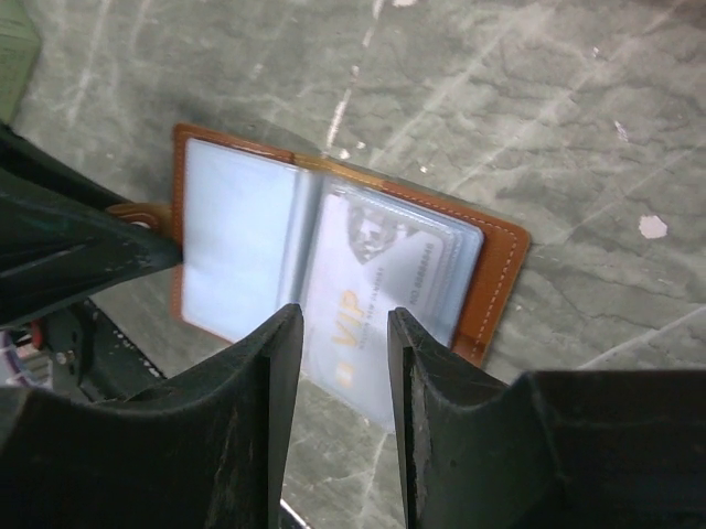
From where this photo was taken, how far away is point (450, 121), in centimeters? Around 15.3 cm.
What distance separates point (371, 485) from the camera, in centimeters? About 21.1 cm.
From the viewpoint of this shot, is point (179, 18) under 50 cm away? yes
Of the two, point (196, 495) and point (24, 255), which one is farther back? Point (24, 255).
From this vantage point, how far off is point (613, 21), in centimeters? About 12.3 cm from the camera.
Kindly provide the distance between point (179, 18) and point (196, 309). Use centimeters. Best guess: 14.4 cm.
Based on this photo, what's the distance between point (450, 121) and point (196, 495), in centimeters? Around 13.5 cm, point to point.
